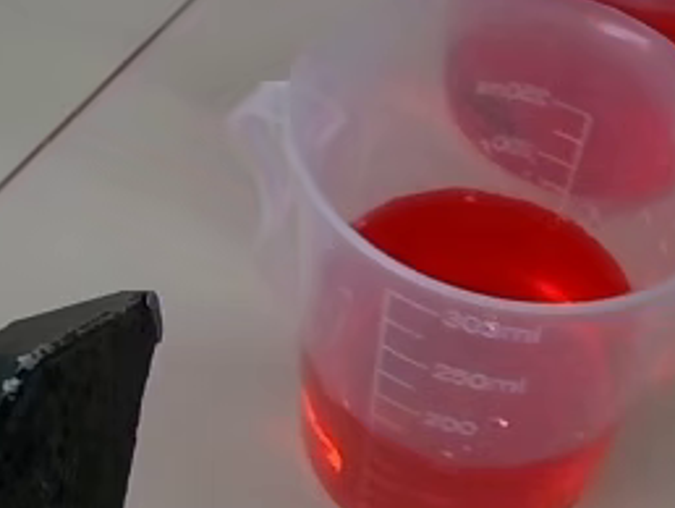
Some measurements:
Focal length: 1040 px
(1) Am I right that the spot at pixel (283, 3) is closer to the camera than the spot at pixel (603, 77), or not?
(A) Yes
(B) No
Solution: (B)
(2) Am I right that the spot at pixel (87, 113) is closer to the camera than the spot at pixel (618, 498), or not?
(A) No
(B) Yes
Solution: (A)
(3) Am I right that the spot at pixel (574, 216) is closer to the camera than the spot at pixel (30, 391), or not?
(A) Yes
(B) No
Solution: (B)
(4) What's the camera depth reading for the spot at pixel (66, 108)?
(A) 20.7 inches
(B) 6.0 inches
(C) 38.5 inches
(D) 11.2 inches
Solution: (D)
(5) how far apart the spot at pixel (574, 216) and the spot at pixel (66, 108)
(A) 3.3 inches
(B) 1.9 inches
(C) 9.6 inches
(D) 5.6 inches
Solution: (D)
